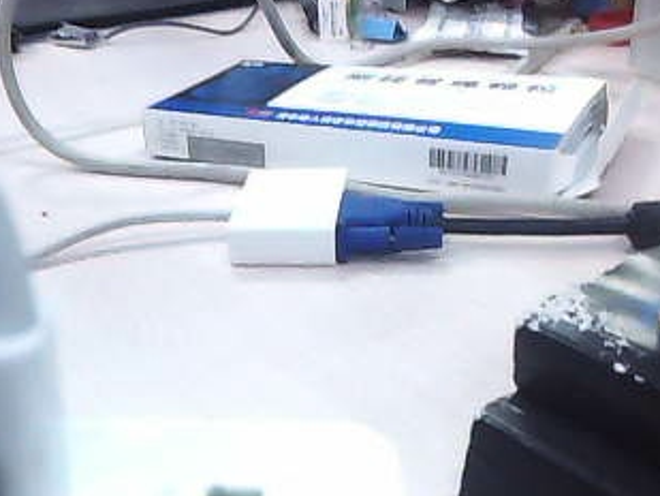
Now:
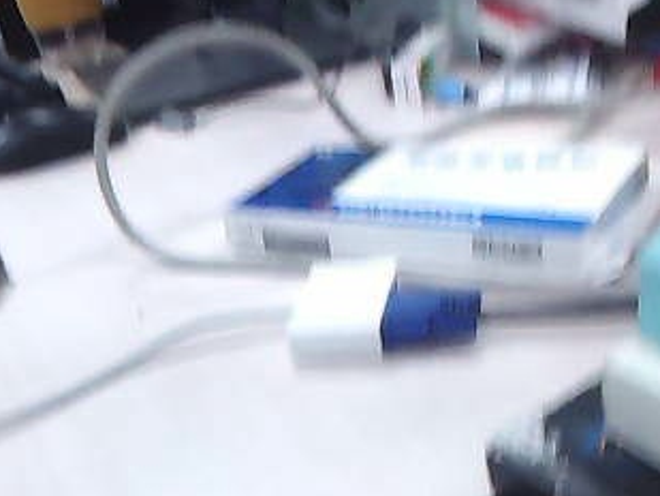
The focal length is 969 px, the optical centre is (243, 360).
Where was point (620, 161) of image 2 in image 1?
[583, 87]
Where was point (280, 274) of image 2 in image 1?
[209, 181]
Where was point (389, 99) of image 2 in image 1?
[313, 31]
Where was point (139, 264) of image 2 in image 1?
[43, 168]
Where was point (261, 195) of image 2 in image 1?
[187, 97]
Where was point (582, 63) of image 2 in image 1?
[515, 14]
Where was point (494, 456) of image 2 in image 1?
[529, 323]
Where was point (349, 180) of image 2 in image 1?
[284, 91]
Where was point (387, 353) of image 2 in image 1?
[342, 261]
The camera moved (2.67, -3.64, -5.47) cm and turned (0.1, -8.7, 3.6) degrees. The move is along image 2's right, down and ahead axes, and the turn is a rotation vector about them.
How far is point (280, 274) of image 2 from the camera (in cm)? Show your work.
Same point in image 1: (209, 181)
Lens distortion: small
Corrected for the turn = (209, 181) rotated by (-0.1, 8.7, -3.6) degrees = (345, 180)
Shift in y = 180 - 274 = -94 px
Pixels from centre = 180 - 360 = -180 px
Depth = (focal length · move down - pixels from centre · move ahead) / shift = (969 · (-3.64) - (-180) · (-5.47)) / (-94) = (-3527.16 - 984.6) / (-94) = -4511.76 / (-94) = 48.0 cm
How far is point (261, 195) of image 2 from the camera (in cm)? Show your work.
Same point in image 1: (187, 97)
Lens distortion: small
Corrected for the turn = (187, 97) rotated by (-0.1, 8.7, -3.6) degrees = (318, 98)
Shift in y = 98 - 195 = -97 px
Pixels from centre = 98 - 360 = -262 px
Depth = (focal length · move down - pixels from centre · move ahead) / shift = (969 · (-3.64) - (-262) · (-5.47)) / (-97) = (-3527.16 - 1433.14) / (-97) = -4960.3 / (-97) = 51.1 cm
